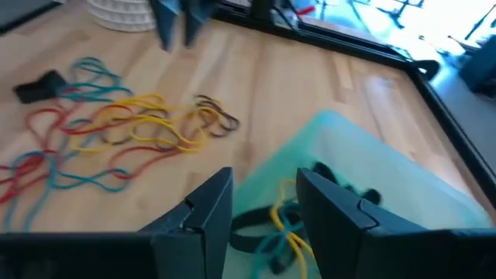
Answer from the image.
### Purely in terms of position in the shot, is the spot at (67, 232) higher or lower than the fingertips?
Lower.

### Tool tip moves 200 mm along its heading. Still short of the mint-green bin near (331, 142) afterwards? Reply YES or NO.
YES.

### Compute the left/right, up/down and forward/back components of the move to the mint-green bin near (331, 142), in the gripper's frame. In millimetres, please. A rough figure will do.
109 mm right, then 76 mm down, then 237 mm forward.

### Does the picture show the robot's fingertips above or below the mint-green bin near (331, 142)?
Below.

